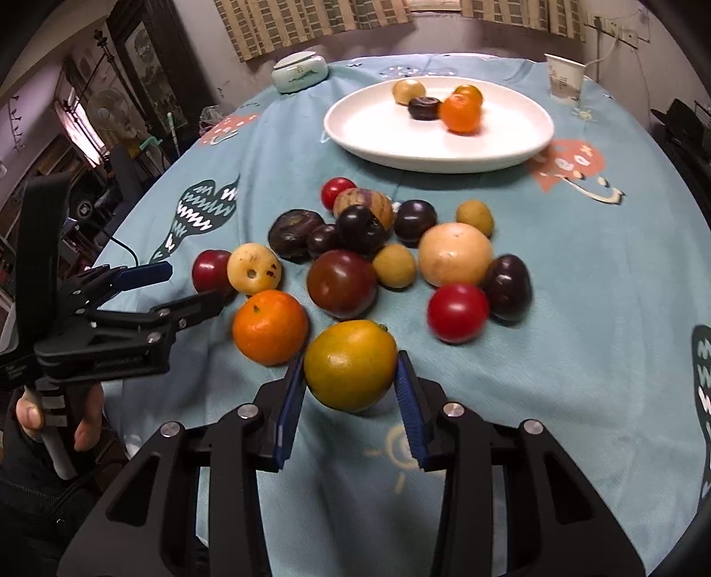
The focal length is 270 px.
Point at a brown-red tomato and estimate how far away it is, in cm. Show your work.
Position in the image: (342, 284)
Endpoints: (311, 265), (373, 302)
Apparent size = √((373 - 311)² + (302 - 265)²) = 72 px
Physical size ≈ 4.1 cm
Distance = focal length × physical size / apparent size = 270 × 4.1 / 72 = 15.4 cm
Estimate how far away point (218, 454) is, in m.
0.054
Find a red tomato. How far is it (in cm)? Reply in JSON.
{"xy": [458, 313], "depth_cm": 12.4}
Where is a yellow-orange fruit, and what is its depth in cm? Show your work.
Position in the image: (350, 365)
Endpoints: (303, 366), (396, 366)
Apparent size = 396 - 303 = 93 px
Physical size ≈ 3.8 cm
Distance = focal length × physical size / apparent size = 270 × 3.8 / 93 = 11.0 cm
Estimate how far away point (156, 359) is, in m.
0.102
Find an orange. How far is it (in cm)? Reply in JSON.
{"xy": [270, 326], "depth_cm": 13.9}
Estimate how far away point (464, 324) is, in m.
0.124
